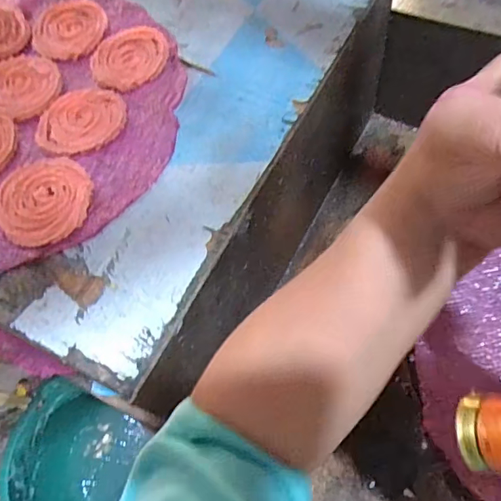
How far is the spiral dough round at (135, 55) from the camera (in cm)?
48.1
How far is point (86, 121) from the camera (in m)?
0.446
